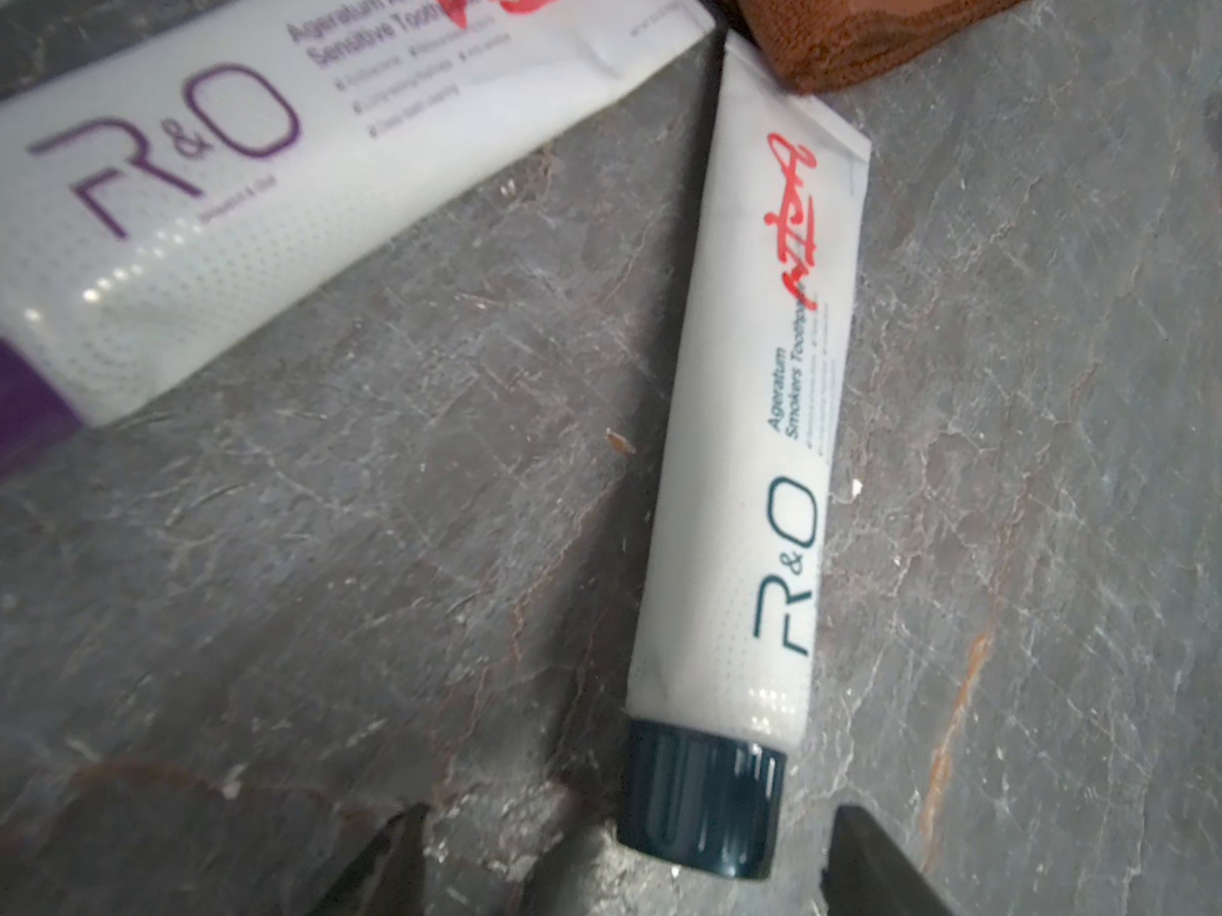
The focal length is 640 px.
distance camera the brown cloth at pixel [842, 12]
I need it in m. Approximately 0.146 m.
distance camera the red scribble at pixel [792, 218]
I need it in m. Approximately 0.141 m.
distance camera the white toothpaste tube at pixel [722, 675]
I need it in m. Approximately 0.110 m.
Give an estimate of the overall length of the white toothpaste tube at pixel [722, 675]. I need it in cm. Roughly 16.5 cm.
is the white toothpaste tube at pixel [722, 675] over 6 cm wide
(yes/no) no
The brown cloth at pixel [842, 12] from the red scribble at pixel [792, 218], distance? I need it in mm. Looks like 48 mm.
